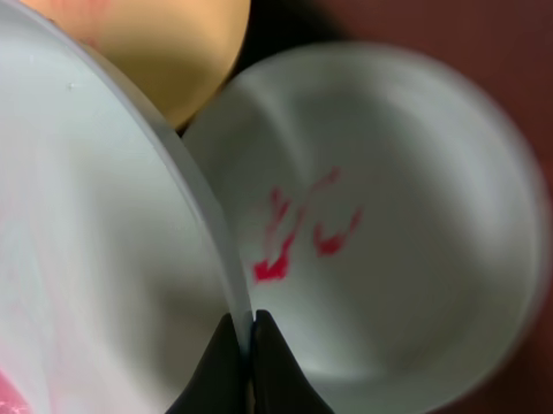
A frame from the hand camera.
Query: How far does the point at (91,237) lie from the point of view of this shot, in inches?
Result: 4.7 in
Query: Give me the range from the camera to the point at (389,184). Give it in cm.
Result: 20.8 cm
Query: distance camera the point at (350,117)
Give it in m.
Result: 0.209 m
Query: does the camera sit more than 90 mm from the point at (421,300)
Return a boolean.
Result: true
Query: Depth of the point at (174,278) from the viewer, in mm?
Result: 110 mm
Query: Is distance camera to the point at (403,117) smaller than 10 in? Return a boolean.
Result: true
